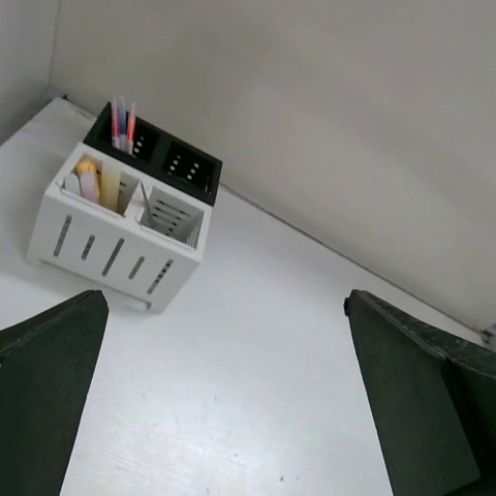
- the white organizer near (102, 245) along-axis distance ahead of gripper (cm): 22.4
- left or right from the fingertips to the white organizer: left
